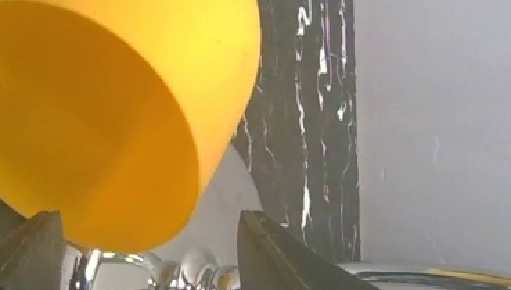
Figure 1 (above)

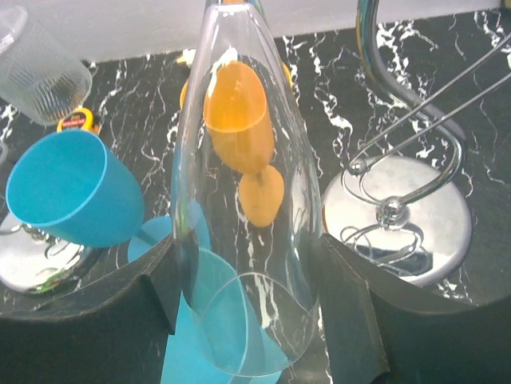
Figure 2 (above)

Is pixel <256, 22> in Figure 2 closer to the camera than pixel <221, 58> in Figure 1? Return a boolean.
true
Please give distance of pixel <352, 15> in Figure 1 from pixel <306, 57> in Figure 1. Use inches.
about 4.5 inches
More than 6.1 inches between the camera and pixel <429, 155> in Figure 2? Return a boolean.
true
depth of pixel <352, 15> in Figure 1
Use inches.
about 20.3 inches
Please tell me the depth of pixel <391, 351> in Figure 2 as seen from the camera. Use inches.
about 2.7 inches
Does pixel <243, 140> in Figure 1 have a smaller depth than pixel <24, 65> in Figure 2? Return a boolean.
false
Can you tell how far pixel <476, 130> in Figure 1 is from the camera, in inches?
about 18.6 inches
